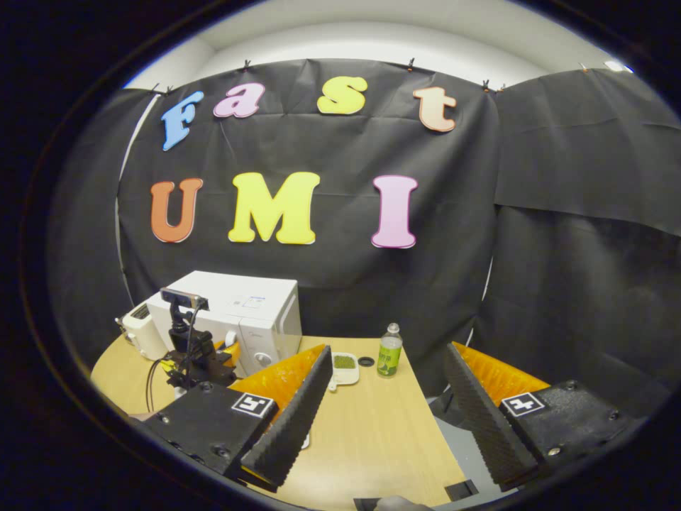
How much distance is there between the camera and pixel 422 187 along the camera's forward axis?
2.698ft

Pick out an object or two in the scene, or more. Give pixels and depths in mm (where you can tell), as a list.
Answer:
- microwave oven (258, 319): 494 mm
- table (379, 440)

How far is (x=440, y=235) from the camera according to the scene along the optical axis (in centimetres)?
86.4

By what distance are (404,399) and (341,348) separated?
0.32 m

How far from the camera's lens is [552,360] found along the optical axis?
0.42 metres

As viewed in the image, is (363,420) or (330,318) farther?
(330,318)

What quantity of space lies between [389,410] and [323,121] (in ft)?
3.80

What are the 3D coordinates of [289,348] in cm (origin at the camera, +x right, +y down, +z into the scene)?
(-16.1, 30.4, 60.7)

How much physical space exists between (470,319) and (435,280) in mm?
307

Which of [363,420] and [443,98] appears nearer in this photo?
[363,420]

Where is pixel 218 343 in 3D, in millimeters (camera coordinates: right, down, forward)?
(-313, 236, 467)

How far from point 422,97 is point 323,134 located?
0.50 metres

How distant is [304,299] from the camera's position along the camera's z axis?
92.1 centimetres

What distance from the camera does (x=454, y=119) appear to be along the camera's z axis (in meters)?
0.76

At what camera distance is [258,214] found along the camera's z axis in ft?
2.83

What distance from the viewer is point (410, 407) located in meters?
0.45

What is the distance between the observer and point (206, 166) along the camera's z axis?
0.80 m
